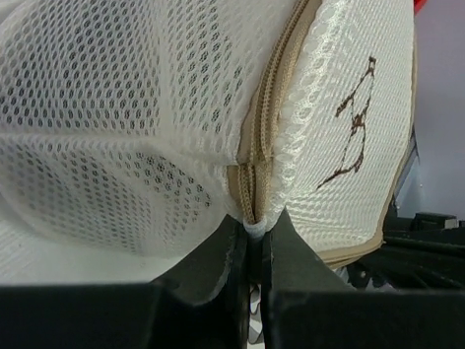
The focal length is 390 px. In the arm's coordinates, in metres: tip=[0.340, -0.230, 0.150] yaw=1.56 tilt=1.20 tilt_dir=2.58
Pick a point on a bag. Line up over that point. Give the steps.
Bag: pixel (187, 80)
Going straight down, the gripper lands at: (265, 195)
Error right in the picture ≈ -0.038 m
Error up in the picture ≈ 0.039 m
Picture right, in the arm's axes = (cos(yaw), sin(yaw)) = (cos(1.56), sin(1.56)) = (0.011, 1.000)
Picture up, in the arm's axes = (-sin(yaw), cos(yaw)) = (-1.000, 0.011)
Move = error right * picture right + error up * picture up = -0.038 * (0.011, 1.000) + 0.039 * (-1.000, 0.011) = (-0.039, -0.038) m
Target = tip + move = (0.340, -0.230) + (-0.039, -0.038) = (0.301, -0.268) m
Distance to move = sqrt((-0.039)^2 + (-0.038)^2) = 0.054 m
Lined up to begin with (within 0.02 m)? 0.054 >= 0.02, so no
